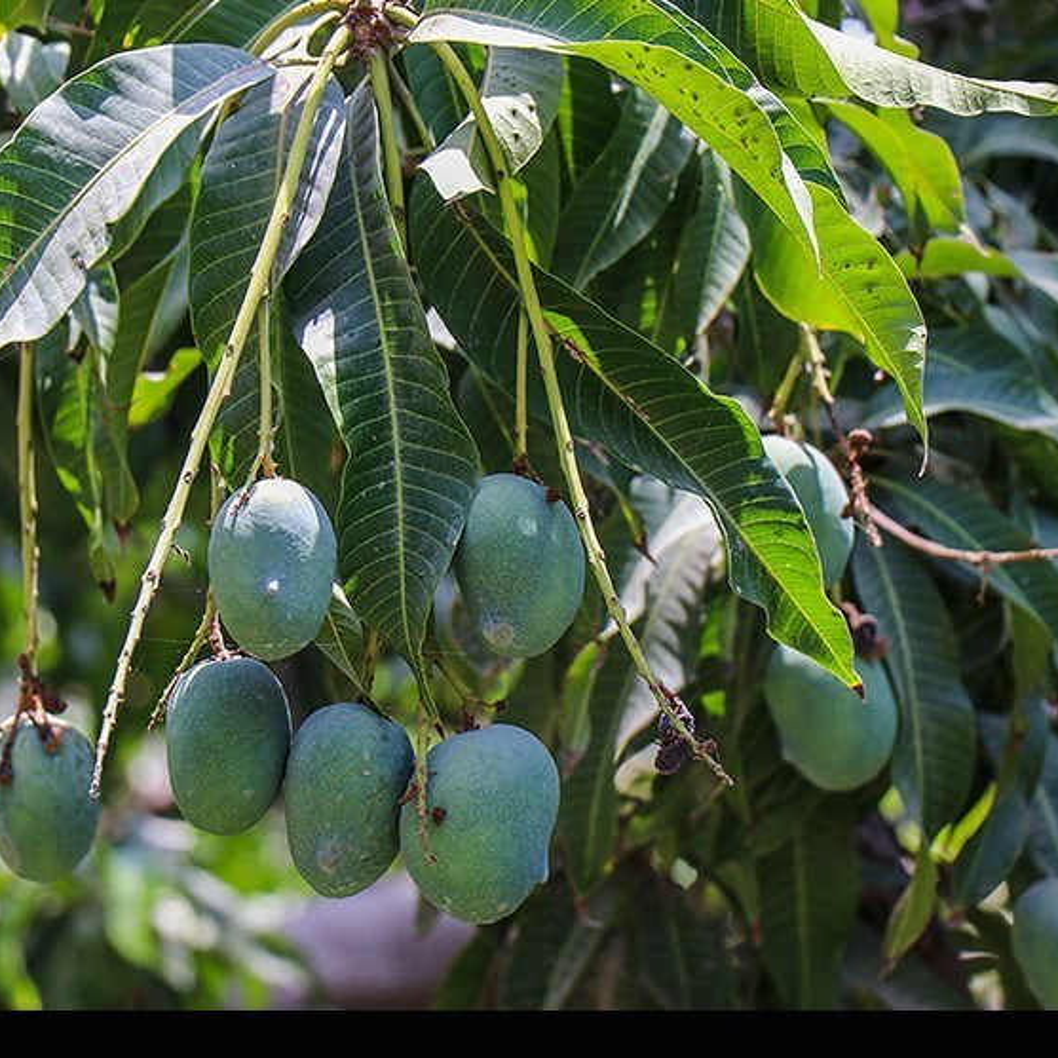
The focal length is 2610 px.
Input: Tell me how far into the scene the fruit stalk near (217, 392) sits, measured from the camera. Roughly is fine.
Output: 94 centimeters
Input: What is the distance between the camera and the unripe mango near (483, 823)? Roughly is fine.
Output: 96 centimeters
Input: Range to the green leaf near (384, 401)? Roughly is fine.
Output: 103 centimeters
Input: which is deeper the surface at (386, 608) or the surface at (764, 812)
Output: the surface at (764, 812)
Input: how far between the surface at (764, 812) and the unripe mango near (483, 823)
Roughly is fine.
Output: 52 centimeters
